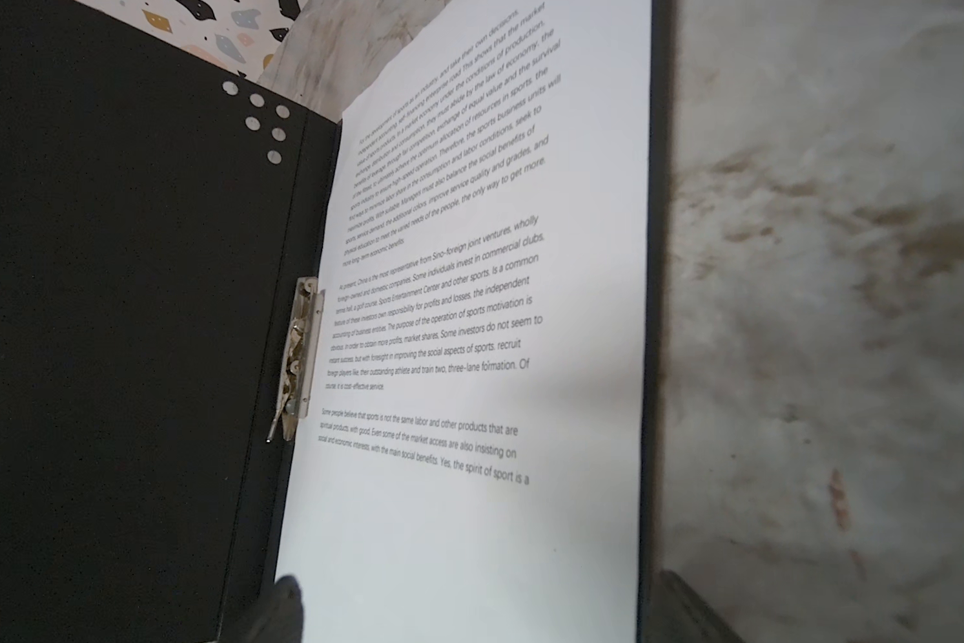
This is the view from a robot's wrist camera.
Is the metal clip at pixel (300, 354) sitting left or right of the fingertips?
left
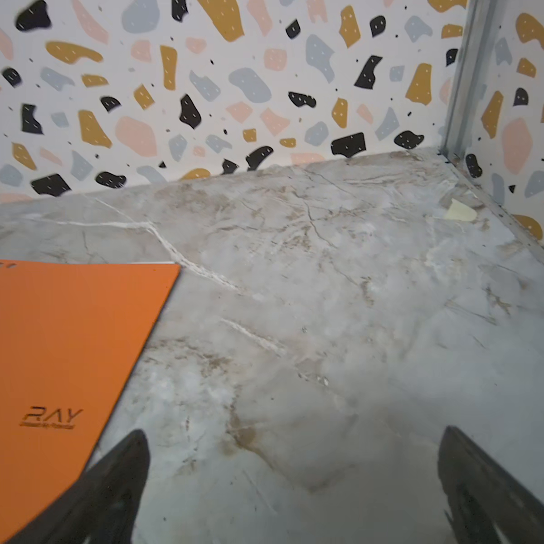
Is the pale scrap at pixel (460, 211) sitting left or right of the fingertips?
right
